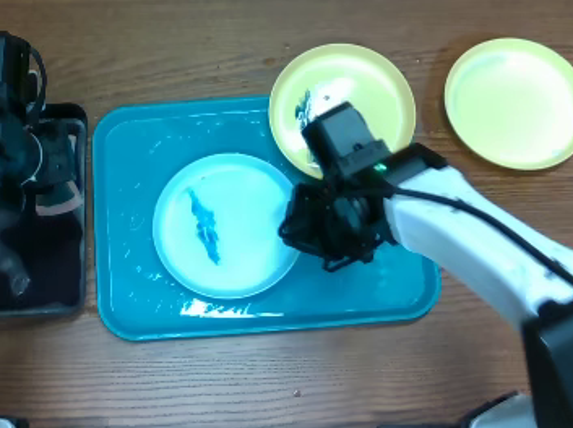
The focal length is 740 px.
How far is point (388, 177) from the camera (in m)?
0.624
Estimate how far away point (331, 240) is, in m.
0.770
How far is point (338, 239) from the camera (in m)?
0.760
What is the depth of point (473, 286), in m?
0.545
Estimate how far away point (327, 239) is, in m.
0.774
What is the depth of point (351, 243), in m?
0.763
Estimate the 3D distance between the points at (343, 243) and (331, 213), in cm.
4.0
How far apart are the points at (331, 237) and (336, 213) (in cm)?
3.0
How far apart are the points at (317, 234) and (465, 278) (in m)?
0.243
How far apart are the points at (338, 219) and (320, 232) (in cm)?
4.3
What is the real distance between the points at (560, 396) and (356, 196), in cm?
23.6
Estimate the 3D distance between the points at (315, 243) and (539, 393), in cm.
33.3
